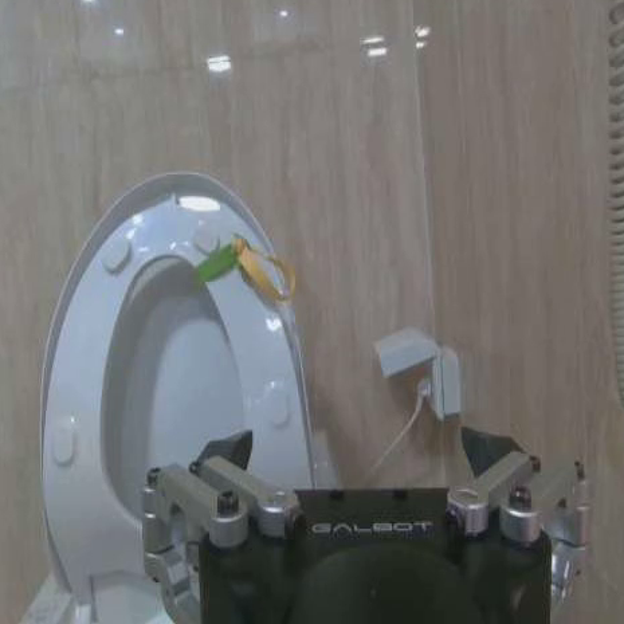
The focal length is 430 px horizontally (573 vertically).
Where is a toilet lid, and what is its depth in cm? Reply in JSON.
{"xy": [167, 362], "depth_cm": 69.8}
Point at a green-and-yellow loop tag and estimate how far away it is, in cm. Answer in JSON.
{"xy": [238, 255], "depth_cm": 61.2}
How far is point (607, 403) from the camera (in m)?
0.424
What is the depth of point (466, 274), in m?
0.777
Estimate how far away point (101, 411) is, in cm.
61.4
